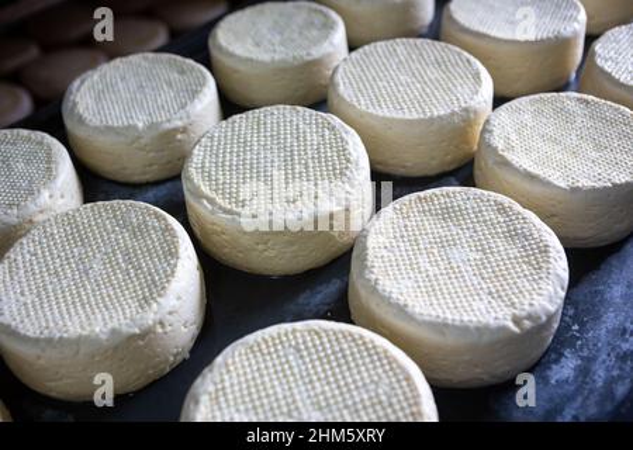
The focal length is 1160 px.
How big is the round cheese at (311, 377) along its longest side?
11.3 cm
